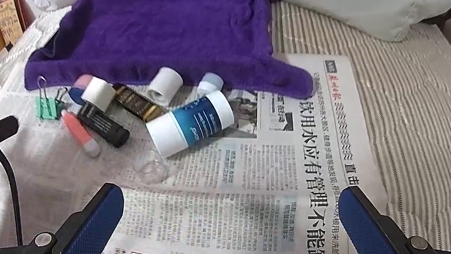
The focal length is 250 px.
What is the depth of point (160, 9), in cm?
38.6
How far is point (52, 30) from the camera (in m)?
0.40
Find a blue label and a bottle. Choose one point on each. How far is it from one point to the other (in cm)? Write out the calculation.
Blue label: pixel (197, 120), depth ≈ 21.7 cm
Bottle: pixel (179, 129), depth ≈ 21.2 cm
Offset in the image plane ≈ 1.7 cm
Depth offset = 21.7 − 21.2 = 0.5 cm
Distance = √(offset in the image plane² + depth offset²) = √(1.7² + 0.5²) = 1.8 cm
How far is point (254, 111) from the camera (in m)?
0.26
